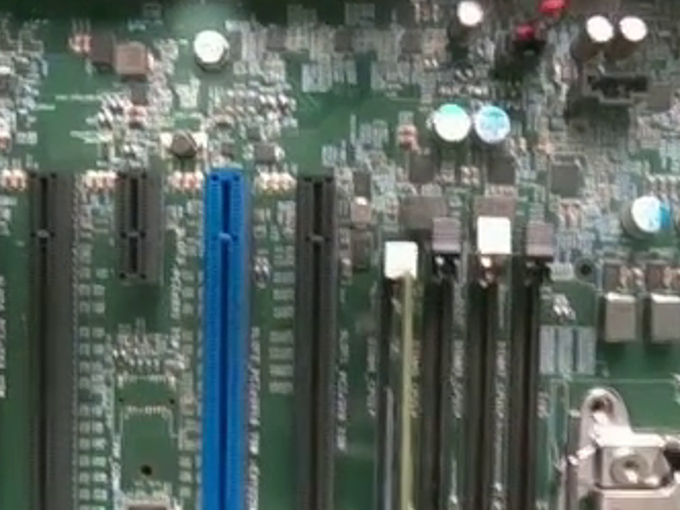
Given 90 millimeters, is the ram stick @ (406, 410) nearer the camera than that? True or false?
False.
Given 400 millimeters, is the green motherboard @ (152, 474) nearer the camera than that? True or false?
True.
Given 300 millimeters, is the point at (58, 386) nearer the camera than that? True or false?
True.
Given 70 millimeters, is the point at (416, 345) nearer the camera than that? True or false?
False.
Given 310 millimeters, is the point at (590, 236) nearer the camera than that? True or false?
True.
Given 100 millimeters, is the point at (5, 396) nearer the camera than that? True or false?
False.
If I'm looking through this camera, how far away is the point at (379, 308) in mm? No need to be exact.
189 millimeters.
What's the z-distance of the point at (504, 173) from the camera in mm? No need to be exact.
189 millimeters.
